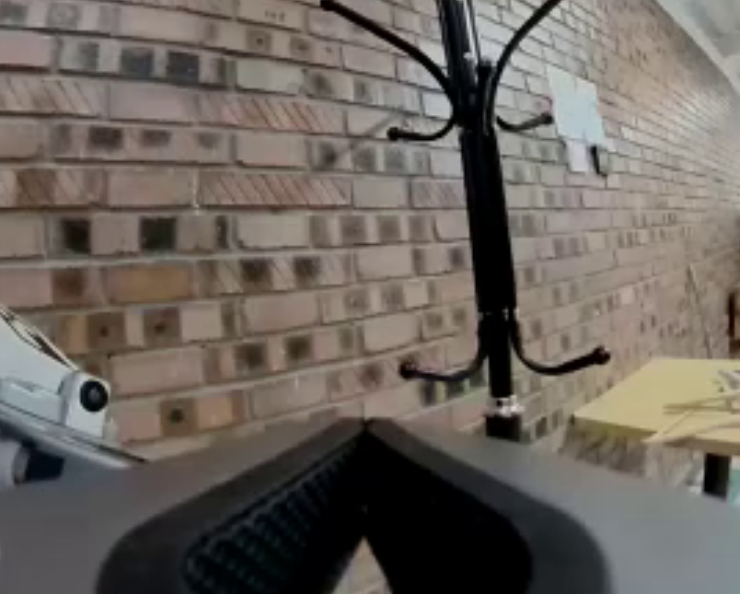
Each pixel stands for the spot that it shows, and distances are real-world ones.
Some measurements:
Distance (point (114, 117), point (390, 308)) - 510 millimetres
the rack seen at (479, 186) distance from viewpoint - 507 millimetres
